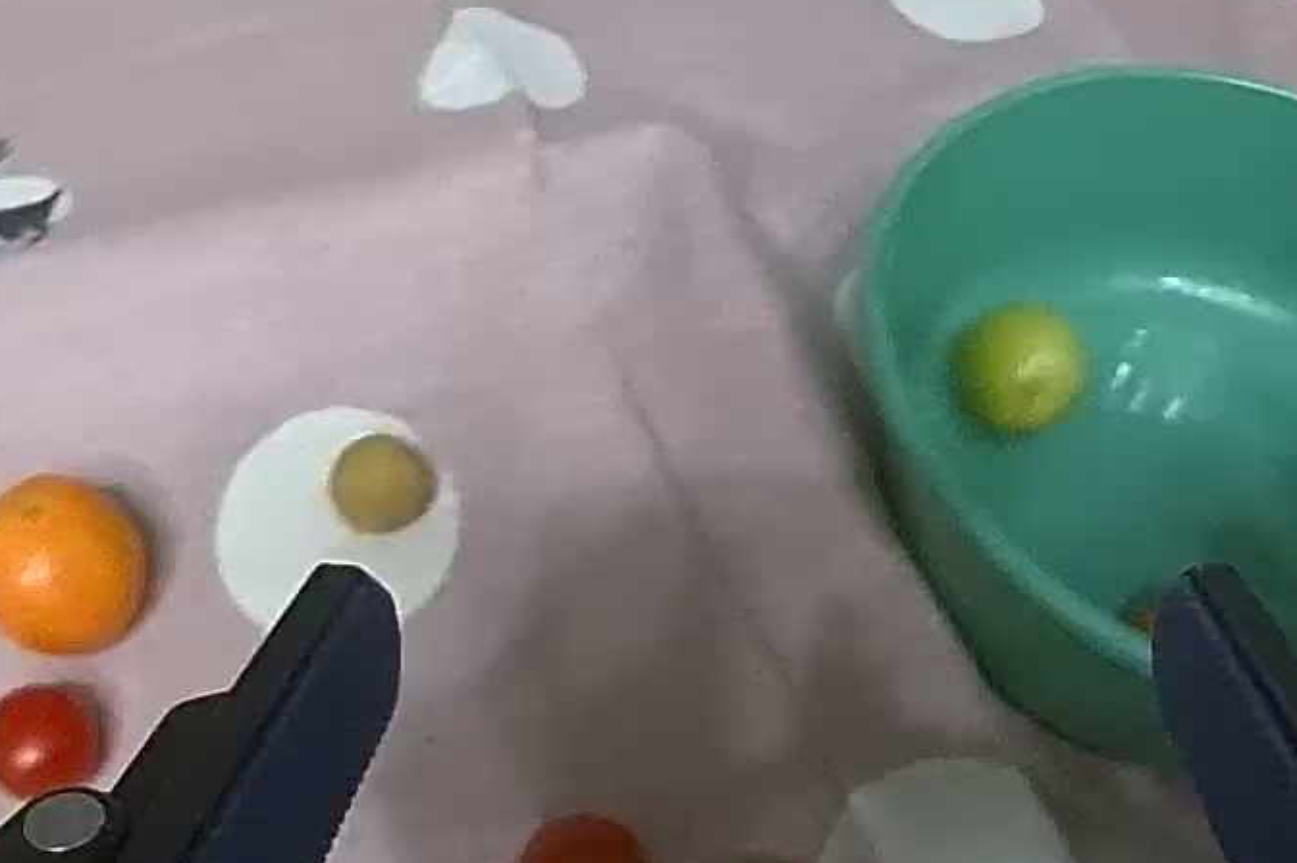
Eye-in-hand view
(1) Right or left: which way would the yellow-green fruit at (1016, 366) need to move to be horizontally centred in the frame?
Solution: left
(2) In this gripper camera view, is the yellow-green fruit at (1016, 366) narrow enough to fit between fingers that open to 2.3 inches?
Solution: yes
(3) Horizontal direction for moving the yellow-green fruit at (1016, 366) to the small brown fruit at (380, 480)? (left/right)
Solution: left
